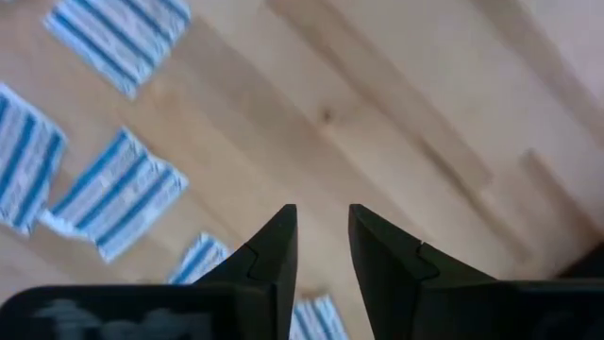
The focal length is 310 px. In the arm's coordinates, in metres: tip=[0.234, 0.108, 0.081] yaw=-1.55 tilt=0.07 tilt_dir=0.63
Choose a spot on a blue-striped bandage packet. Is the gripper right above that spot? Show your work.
Blue-striped bandage packet: at (32, 138)
Where the gripper would land: (323, 156)
Offset right in the picture ≈ -0.184 m
Offset up in the picture ≈ 0.013 m
Picture right, in the arm's axes = (cos(yaw), sin(yaw)) = (cos(-1.55), sin(-1.55)) = (0.021, -1.000)
Picture up, in the arm's axes = (-sin(yaw), cos(yaw)) = (1.000, 0.021)
Move = offset right × picture right + offset up × picture up = -0.184 × (0.021, -1.000) + 0.013 × (1.000, 0.021) = (0.009, 0.184) m
New position = tip + move = (0.234, 0.108) + (0.009, 0.184) = (0.243, 0.292) m
Length of the move = √(0.009² + 0.184²) = 0.184 m
Lined up (within 0.02 m)? 0.184 ≥ 0.02, so no
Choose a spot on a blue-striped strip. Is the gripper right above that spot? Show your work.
Blue-striped strip: at (95, 169)
Where the gripper would land: (323, 156)
Offset right in the picture ≈ -0.148 m
Offset up in the picture ≈ -0.008 m
Picture right, in the arm's axes = (cos(yaw), sin(yaw)) = (cos(-1.55), sin(-1.55)) = (0.021, -1.000)
Picture up, in the arm's axes = (-sin(yaw), cos(yaw)) = (1.000, 0.021)
Move = offset right × picture right + offset up × picture up = -0.148 × (0.021, -1.000) + (-0.008) × (1.000, 0.021) = (-0.011, 0.148) m
New position = tip + move = (0.234, 0.108) + (-0.011, 0.148) = (0.223, 0.256) m
Length of the move = √((-0.011)² + 0.148²) = 0.148 m
Lined up (within 0.02 m)? 0.148 ≥ 0.02, so no
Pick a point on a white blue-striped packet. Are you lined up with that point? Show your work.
White blue-striped packet: at (130, 184)
Where the gripper would land: (323, 156)
Offset right in the picture ≈ -0.126 m
Offset up in the picture ≈ -0.018 m
Picture right, in the arm's axes = (cos(yaw), sin(yaw)) = (cos(-1.55), sin(-1.55)) = (0.021, -1.000)
Picture up, in the arm's axes = (-sin(yaw), cos(yaw)) = (1.000, 0.021)
Move = offset right × picture right + offset up × picture up = -0.126 × (0.021, -1.000) + (-0.018) × (1.000, 0.021) = (-0.021, 0.126) m
New position = tip + move = (0.234, 0.108) + (-0.021, 0.126) = (0.213, 0.234) m
Length of the move = √((-0.021)² + 0.126²) = 0.128 m
Lined up (within 0.02 m)? 0.128 ≥ 0.02, so no
